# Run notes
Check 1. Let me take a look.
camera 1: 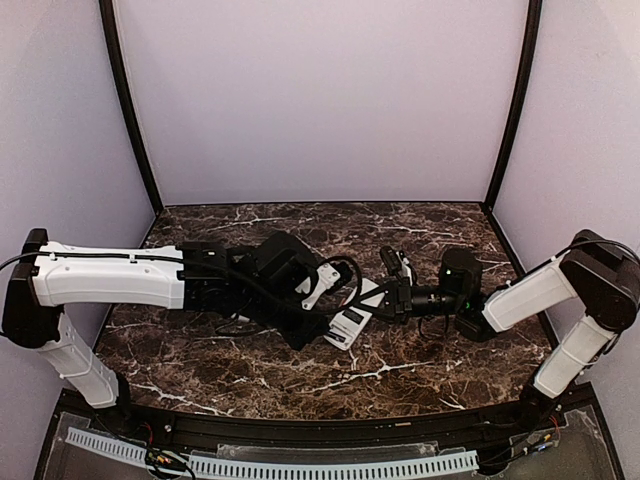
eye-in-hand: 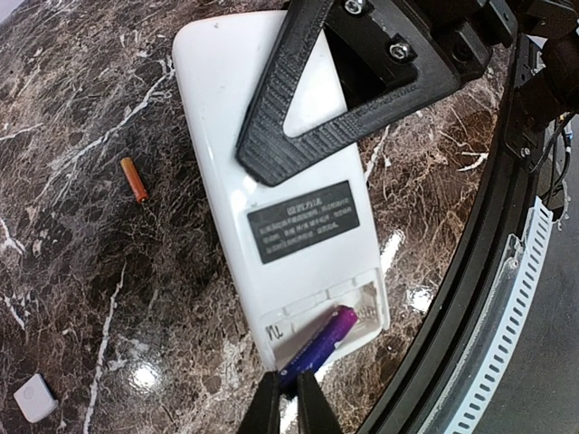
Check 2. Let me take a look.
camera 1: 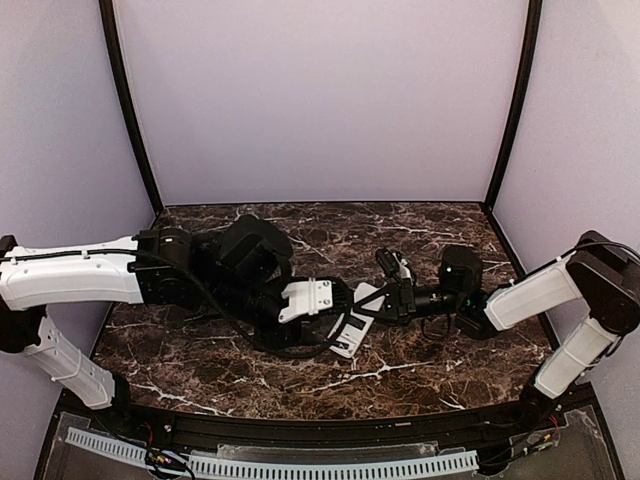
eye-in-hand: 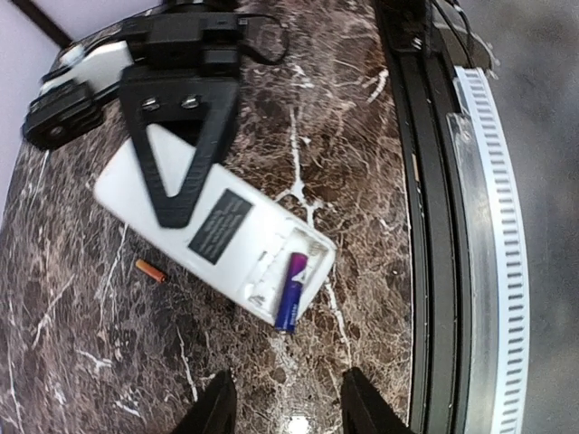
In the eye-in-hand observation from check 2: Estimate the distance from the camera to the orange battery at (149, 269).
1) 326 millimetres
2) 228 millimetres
1)
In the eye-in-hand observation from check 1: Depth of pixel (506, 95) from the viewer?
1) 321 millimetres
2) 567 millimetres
1)
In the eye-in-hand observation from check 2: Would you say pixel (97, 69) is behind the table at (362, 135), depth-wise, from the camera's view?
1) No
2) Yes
1)
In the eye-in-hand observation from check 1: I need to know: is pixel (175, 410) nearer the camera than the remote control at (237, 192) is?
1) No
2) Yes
1)
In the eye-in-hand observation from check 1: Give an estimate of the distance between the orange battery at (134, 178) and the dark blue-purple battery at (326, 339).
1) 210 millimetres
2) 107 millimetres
1)
